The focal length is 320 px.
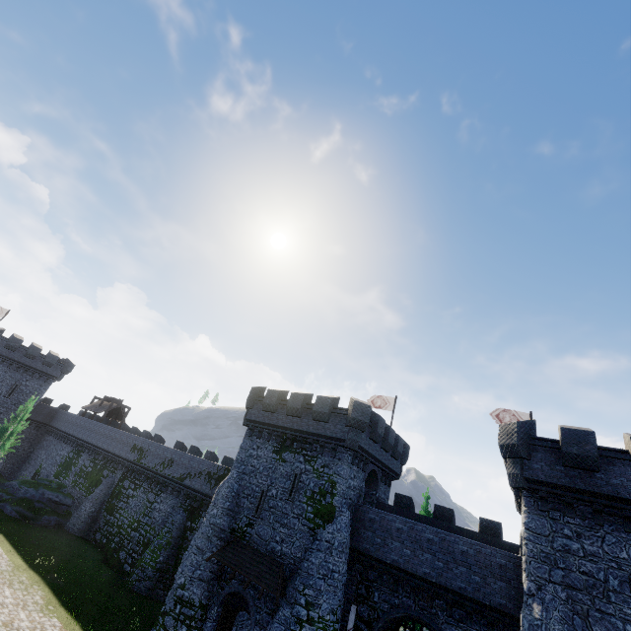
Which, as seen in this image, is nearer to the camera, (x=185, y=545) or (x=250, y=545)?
(x=250, y=545)

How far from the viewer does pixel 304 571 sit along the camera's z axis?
1859cm

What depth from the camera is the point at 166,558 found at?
2652 centimetres

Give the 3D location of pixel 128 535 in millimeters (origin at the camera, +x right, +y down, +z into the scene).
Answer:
(-18080, 21324, 30531)

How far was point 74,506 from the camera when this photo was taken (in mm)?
36750

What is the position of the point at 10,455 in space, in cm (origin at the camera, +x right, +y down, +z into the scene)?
(-4537, 2074, 4691)

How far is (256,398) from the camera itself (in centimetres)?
2769

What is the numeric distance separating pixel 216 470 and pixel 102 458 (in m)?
20.1

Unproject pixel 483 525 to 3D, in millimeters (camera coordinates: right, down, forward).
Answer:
(11472, 14298, 21531)

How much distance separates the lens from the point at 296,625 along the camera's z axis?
1692 cm

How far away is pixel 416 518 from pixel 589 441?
515 inches

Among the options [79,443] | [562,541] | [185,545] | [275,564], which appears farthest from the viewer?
[79,443]

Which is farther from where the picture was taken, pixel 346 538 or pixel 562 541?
pixel 346 538

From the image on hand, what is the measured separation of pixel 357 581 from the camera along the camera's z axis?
788 inches

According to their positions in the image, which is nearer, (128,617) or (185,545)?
(128,617)

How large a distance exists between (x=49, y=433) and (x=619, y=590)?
65304 millimetres

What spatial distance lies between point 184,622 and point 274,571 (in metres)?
6.65

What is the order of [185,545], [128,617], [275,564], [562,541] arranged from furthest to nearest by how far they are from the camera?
[185,545]
[128,617]
[275,564]
[562,541]

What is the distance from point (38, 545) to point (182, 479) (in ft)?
39.4

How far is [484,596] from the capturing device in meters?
16.6

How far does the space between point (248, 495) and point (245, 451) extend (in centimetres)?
337

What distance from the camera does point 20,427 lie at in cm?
3909

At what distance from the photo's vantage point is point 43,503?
33.4 metres
